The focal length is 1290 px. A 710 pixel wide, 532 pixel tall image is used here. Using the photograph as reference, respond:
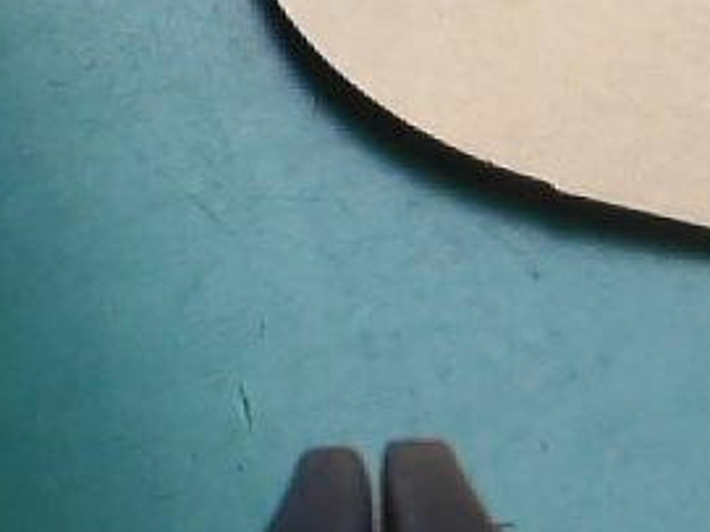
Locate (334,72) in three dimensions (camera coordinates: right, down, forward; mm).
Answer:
(-5, -44, 289)

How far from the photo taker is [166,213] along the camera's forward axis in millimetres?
272

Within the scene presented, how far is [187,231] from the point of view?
270 mm

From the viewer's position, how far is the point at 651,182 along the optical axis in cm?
27.1

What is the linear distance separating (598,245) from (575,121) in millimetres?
30

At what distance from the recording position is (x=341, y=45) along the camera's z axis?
0.290 m

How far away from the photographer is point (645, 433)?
0.246m

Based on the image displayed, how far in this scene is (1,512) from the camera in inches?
9.60

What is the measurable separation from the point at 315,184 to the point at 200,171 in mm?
25

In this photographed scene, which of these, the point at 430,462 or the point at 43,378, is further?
the point at 43,378

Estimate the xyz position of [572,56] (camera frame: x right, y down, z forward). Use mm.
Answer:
(49, -47, 287)

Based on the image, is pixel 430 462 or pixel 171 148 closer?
pixel 430 462

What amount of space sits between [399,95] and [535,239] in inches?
1.80

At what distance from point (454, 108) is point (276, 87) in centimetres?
4.0

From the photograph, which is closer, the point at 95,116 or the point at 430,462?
the point at 430,462

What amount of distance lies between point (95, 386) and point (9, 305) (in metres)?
0.027

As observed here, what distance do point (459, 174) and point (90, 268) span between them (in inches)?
3.13

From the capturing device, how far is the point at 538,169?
0.273 meters

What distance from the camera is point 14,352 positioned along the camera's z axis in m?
0.259

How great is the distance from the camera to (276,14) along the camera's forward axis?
29.7 cm

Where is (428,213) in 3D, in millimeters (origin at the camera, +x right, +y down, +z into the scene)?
(15, -11, 270)
